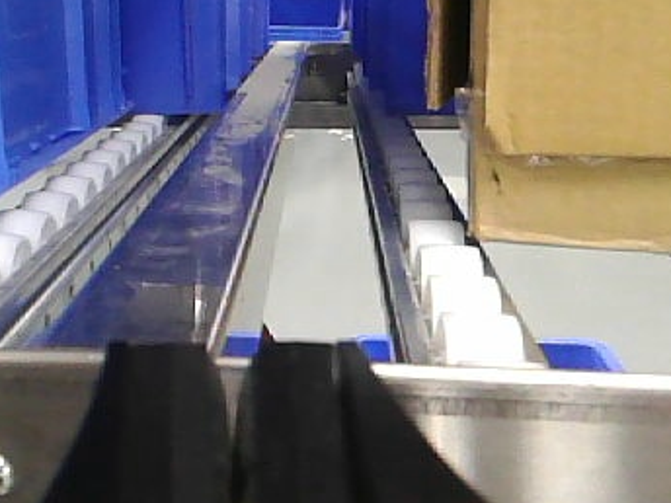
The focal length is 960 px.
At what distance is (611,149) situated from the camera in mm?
346

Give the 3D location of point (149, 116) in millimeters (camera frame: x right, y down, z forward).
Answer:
(-133, -97, 677)

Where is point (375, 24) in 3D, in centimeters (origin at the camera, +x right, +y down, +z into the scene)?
(2.9, -16.1, 67.7)

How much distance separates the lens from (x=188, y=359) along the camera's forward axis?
104 mm

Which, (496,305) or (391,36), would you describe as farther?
(391,36)

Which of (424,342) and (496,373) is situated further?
(424,342)

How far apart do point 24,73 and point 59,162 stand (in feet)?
0.348

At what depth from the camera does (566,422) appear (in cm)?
21.6

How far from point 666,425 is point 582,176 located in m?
0.157

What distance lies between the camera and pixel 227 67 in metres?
0.708

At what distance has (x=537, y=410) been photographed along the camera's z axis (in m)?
0.215

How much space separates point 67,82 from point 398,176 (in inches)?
7.45

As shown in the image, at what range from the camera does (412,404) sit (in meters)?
0.217

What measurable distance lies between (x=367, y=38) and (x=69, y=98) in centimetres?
25.9

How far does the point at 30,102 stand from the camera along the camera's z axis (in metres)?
0.448

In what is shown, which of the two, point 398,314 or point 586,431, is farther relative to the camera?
point 398,314

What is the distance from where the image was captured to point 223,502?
0.274 feet
